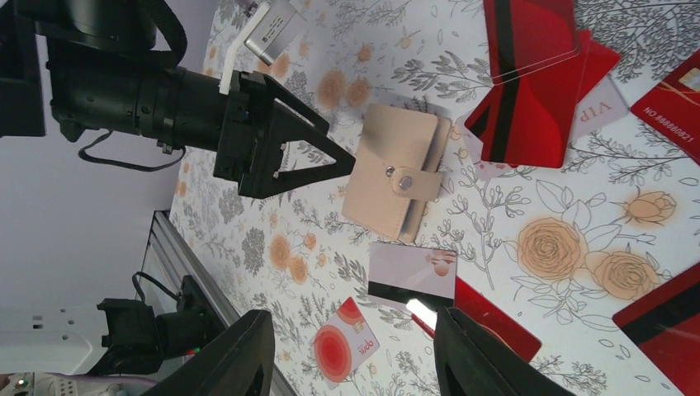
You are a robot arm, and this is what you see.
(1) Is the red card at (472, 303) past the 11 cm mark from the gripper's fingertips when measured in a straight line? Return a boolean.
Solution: True
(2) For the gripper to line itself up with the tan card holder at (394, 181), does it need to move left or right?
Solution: Right
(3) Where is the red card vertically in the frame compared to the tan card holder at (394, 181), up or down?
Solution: Down
